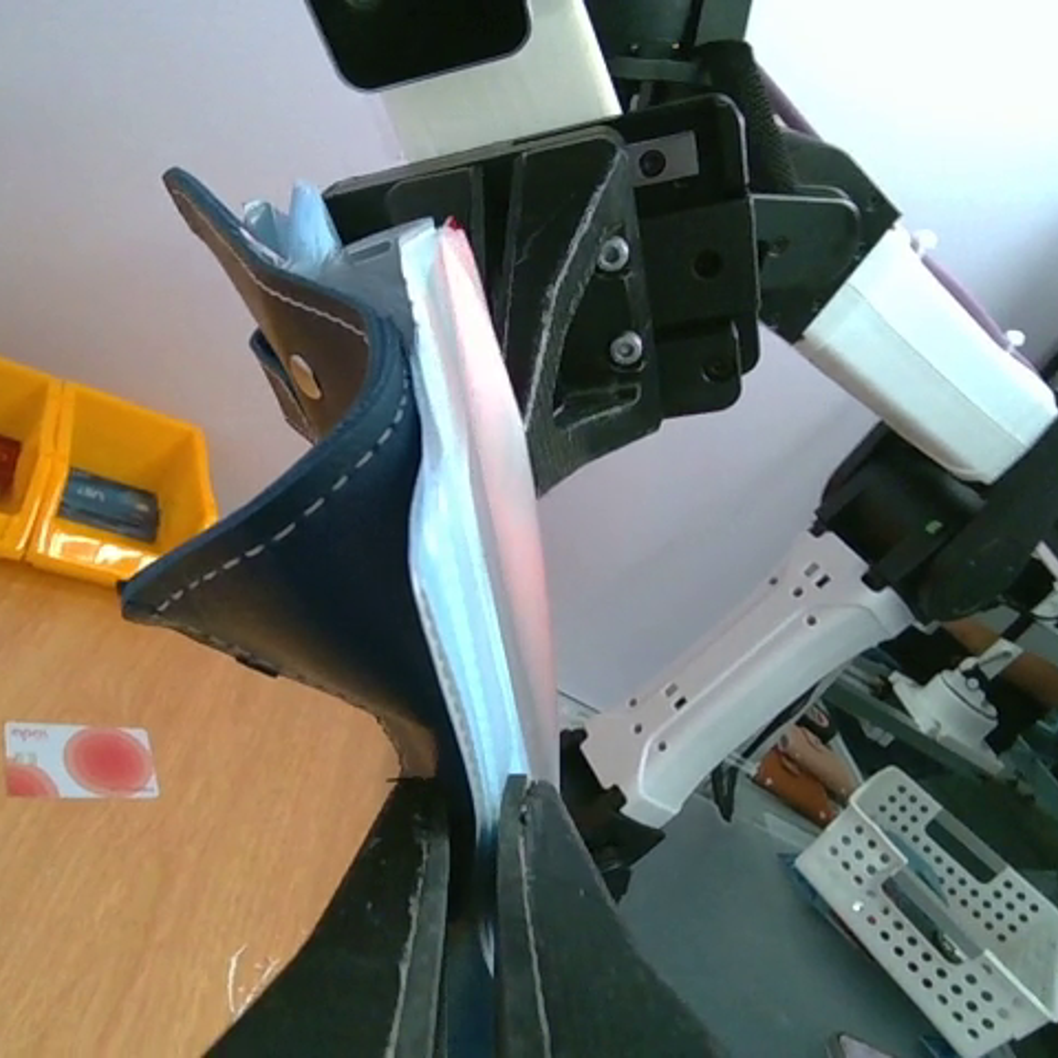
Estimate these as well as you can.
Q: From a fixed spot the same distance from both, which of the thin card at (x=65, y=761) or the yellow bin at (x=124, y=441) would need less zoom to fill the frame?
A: the yellow bin
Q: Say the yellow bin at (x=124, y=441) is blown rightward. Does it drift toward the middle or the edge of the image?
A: the middle
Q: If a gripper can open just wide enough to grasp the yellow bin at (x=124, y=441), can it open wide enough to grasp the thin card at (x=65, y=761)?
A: yes
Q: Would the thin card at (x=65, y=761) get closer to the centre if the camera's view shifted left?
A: yes
